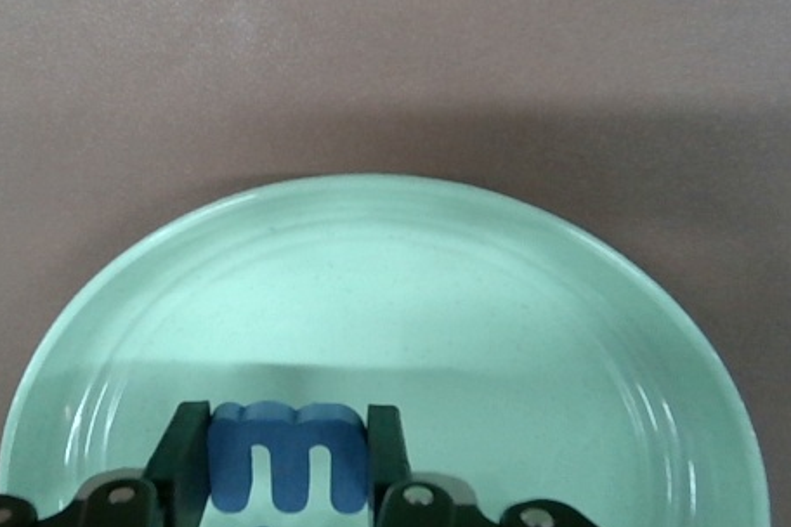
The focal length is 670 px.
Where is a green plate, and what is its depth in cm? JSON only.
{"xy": [543, 373], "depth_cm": 18.4}
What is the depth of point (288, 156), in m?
0.182
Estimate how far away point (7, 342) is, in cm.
19.9
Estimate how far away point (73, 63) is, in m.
0.181
